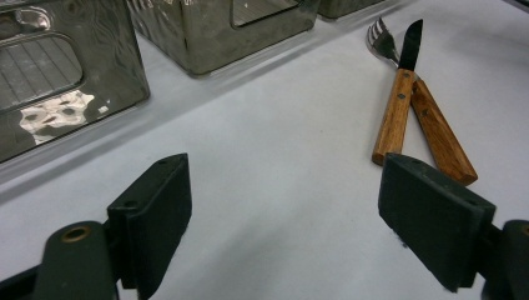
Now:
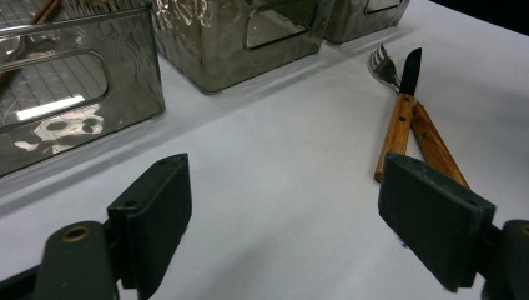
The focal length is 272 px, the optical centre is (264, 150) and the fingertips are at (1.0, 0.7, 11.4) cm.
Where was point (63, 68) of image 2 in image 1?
[39, 54]
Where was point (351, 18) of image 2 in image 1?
out of view
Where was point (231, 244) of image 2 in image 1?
[222, 235]
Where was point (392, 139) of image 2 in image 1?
[390, 118]
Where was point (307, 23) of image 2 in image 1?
out of view
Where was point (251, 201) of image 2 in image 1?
[242, 189]
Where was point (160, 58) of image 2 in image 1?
[142, 40]
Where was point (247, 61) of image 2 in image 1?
[236, 41]
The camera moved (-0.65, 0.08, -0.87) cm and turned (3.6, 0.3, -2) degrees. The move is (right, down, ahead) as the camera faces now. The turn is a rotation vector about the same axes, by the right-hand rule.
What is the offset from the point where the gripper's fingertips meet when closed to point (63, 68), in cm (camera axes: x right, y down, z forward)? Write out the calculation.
In image 1: (39, 54)
Lens distortion: small
With the camera's turn undone = (39, 54) rotated by (-3.6, -0.3, 2) degrees = (44, 65)
Disparity in x = 44 - 63 = -19 px
Pixels from centre = 44 - 264 = -220 px
Depth = (focal length * move right - pixels from centre * move ahead) / disparity = (272 * (-0.65) - (-220) * (-0.87)) / (-19) = (-176.8 - 191.4) / (-19) = -368.2 / (-19) = 19.4 cm
Right of the camera ~ -14.6 cm
Down from the camera ~ -5.9 cm
Offset = (right, down, depth) - fingertips = (-14.6, -5.9, 19.4) - (1.0, 0.7, 11.4) = (-15.6, -6.6, 8.0) cm
Between the fingers? no
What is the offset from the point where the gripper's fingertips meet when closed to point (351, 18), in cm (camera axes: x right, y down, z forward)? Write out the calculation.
In image 1: out of view, so can't triangulate
Estimated depth ~ 29.3 cm
Right of the camera ~ 9.4 cm
Down from the camera ~ -14.4 cm
Offset = (right, down, depth) - fingertips = (9.4, -14.4, 29.3) - (1.0, 0.7, 11.4) = (8.4, -15.1, 17.9) cm
Between the fingers? no
